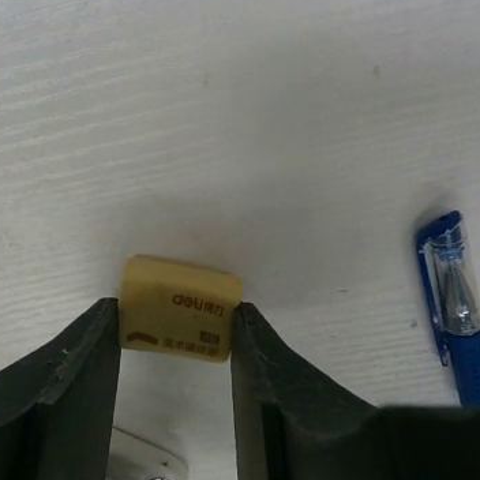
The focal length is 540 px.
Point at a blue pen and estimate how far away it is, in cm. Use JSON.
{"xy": [442, 252], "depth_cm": 14.0}
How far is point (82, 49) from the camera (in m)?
0.126
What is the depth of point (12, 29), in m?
0.124
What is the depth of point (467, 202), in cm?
14.0
